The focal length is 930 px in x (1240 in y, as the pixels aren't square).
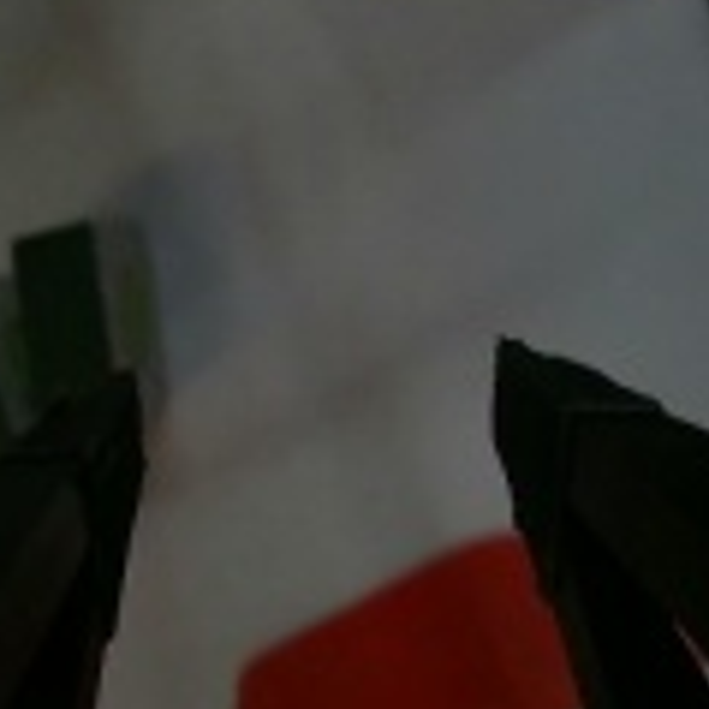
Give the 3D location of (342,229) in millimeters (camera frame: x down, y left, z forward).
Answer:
(-21, 3, 203)

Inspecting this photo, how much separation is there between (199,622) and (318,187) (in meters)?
0.079

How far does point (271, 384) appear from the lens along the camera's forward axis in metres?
0.208

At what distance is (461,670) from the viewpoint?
0.210 metres

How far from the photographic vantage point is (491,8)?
0.196 m

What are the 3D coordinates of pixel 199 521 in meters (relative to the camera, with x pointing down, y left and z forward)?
(0.028, 0.035, 0.212)

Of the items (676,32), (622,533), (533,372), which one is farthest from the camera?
(676,32)

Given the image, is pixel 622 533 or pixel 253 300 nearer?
pixel 622 533

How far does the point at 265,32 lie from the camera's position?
0.200m

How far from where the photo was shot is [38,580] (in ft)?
0.314

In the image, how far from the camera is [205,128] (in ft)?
0.667

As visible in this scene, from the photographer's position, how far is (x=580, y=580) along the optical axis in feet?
0.408

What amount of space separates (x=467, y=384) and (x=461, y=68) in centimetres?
5.1

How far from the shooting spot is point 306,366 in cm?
20.7

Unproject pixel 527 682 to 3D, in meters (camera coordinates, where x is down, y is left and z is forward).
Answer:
(0.053, -0.037, 0.209)

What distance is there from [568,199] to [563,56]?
2.2 centimetres

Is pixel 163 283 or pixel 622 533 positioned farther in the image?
pixel 163 283

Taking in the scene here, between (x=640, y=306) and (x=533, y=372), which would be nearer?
(x=533, y=372)

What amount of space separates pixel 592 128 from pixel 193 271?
0.089 m

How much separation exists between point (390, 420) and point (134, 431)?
0.079 metres

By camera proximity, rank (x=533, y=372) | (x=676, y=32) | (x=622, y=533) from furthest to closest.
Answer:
(x=676, y=32)
(x=533, y=372)
(x=622, y=533)

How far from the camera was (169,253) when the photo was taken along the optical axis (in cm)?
20.6

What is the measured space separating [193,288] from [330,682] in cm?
7.3
